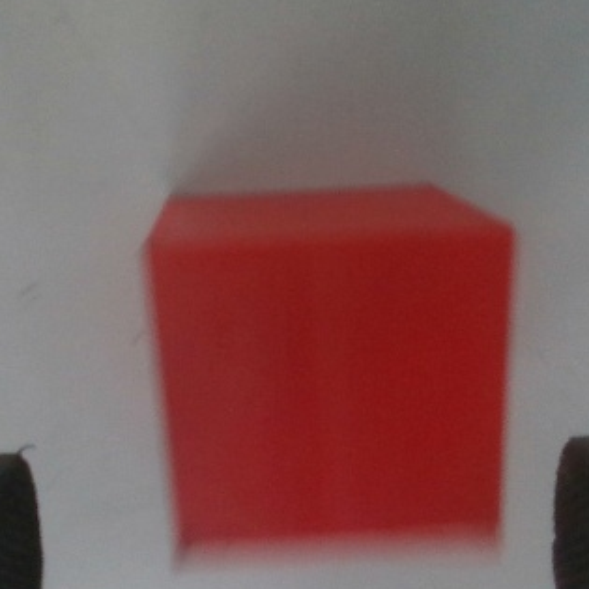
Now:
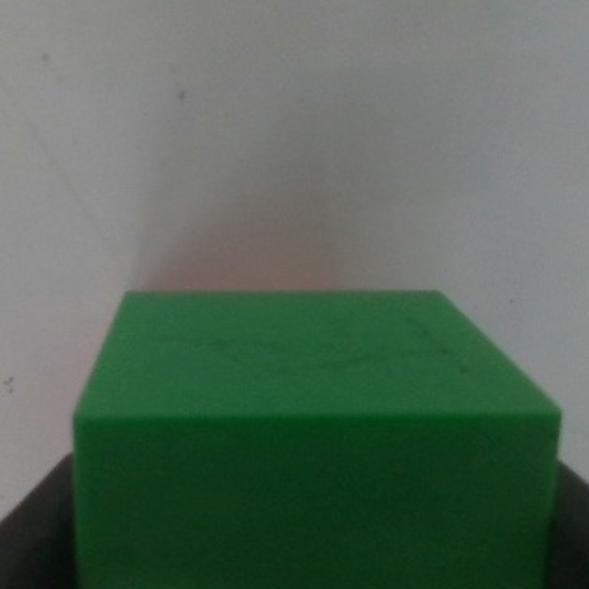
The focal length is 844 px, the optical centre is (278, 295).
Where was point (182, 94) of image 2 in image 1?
out of view
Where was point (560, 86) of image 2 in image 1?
out of view
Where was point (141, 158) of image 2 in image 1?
[203, 9]
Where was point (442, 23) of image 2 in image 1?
out of view
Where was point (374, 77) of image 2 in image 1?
out of view
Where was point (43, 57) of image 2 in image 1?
out of view
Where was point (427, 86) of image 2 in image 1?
out of view
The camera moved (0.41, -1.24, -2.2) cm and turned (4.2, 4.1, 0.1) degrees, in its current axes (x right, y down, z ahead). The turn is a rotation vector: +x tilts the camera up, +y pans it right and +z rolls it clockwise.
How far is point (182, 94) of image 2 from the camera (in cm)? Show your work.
In image 1: out of view, so can't triangulate
Estimated depth ≈ 18.5 cm
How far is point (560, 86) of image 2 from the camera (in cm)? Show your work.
In image 1: out of view, so can't triangulate
Estimated depth ≈ 19.3 cm
